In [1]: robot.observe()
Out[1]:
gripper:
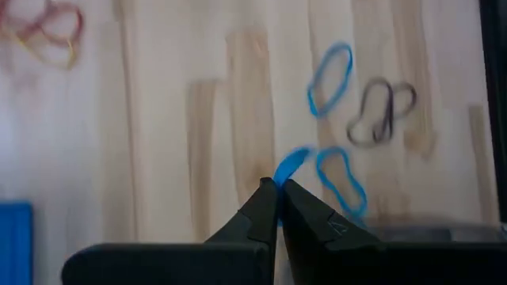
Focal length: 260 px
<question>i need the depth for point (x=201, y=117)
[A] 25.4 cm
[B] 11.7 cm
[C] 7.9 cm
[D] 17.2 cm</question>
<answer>A</answer>
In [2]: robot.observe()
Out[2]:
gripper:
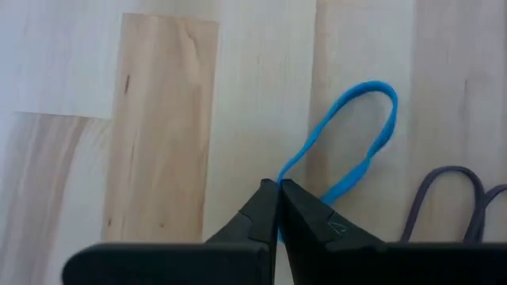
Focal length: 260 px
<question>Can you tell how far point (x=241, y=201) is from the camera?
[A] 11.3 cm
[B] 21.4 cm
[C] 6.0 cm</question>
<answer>A</answer>
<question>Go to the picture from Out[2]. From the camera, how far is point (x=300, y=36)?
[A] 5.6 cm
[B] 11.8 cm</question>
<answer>B</answer>
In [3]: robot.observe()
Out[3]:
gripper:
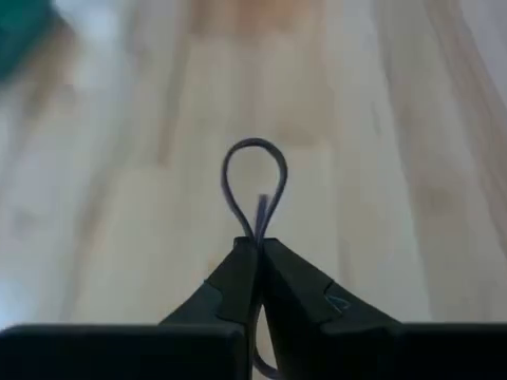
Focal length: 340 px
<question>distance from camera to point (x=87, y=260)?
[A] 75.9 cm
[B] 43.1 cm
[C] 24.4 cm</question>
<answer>C</answer>
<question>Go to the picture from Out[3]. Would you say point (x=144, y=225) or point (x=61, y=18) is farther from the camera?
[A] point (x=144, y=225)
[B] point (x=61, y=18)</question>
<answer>B</answer>
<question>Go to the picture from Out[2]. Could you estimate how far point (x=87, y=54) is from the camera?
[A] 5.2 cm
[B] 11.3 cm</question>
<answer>B</answer>
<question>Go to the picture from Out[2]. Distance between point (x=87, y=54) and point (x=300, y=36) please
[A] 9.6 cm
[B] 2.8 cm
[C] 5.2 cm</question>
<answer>A</answer>
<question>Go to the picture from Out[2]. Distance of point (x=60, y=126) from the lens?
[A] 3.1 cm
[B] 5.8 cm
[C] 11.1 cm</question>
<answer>C</answer>
